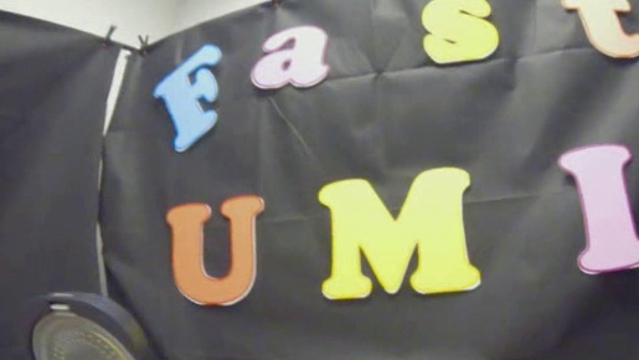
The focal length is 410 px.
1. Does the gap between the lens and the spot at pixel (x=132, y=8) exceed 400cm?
No.
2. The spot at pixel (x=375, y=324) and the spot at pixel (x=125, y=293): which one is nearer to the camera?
The spot at pixel (x=375, y=324).
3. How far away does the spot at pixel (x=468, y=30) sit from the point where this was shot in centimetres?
Approx. 92.2cm.
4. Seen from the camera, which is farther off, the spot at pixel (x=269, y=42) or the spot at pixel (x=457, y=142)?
The spot at pixel (x=269, y=42).
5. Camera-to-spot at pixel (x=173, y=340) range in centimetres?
Approx. 95.1cm.
